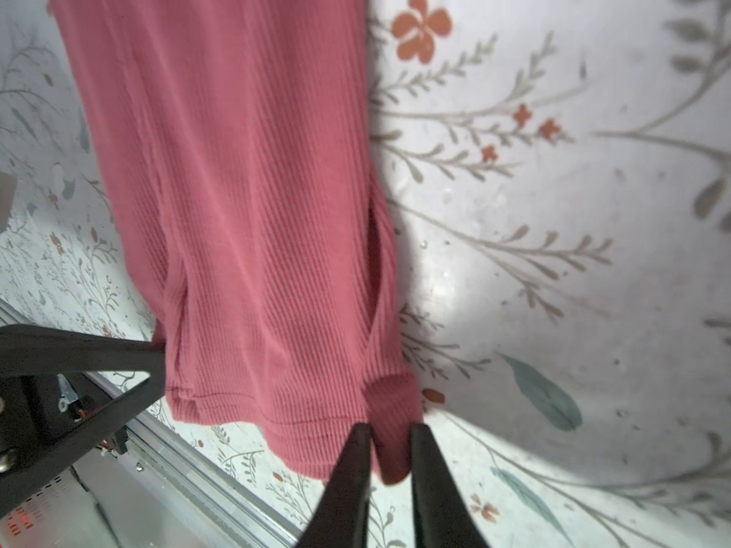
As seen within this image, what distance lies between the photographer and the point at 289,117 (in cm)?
8.7

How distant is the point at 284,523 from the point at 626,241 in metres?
0.245

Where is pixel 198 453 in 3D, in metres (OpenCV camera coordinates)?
(-0.129, 0.131, 0.256)

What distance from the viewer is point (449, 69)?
0.231ft

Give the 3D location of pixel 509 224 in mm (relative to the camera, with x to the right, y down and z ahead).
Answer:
(37, -12, 74)

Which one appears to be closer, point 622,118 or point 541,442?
point 622,118

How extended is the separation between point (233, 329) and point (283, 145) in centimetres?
8.2

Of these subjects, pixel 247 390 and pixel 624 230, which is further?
pixel 247 390

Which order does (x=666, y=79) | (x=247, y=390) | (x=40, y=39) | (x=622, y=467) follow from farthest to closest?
(x=40, y=39)
(x=247, y=390)
(x=622, y=467)
(x=666, y=79)

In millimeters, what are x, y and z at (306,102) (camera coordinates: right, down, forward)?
(-16, -45, 85)

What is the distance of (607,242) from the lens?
0.064 m

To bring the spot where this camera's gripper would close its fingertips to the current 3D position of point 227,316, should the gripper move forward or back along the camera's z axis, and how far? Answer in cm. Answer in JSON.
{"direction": "forward", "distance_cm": 4.2}

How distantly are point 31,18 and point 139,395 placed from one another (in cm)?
19.1

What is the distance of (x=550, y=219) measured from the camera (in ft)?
0.226

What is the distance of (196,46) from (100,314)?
25.9cm

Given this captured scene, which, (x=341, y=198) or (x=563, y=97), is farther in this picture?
(x=341, y=198)

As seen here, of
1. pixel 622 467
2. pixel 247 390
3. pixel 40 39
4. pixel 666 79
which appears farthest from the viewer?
pixel 40 39

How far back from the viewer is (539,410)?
8.6cm

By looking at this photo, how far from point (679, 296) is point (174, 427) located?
0.322 metres

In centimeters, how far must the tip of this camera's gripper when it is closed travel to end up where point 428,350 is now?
2.9

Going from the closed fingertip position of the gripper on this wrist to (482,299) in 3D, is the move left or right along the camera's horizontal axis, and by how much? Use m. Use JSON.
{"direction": "right", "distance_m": 0.026}

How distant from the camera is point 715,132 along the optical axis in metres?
0.050

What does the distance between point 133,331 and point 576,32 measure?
0.297m

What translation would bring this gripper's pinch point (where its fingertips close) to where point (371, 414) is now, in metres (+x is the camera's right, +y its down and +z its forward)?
(-0.005, -0.008, 0.001)

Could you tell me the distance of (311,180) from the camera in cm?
9.2

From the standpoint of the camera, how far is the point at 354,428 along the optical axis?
0.297 ft

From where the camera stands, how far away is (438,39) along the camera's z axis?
0.070 m
